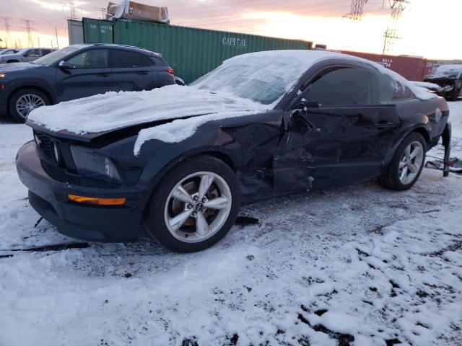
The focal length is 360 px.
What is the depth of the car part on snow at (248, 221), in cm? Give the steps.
Opposite edges: (235, 220), (259, 221)
Actual size: about 21.5 cm
Size in the image = sqrt((259 - 235)^2 + (221 - 220)^2) = 24 px
Depth = focal length * actual size / size in the image = 360 * 21.5 / 24 = 322.5 cm
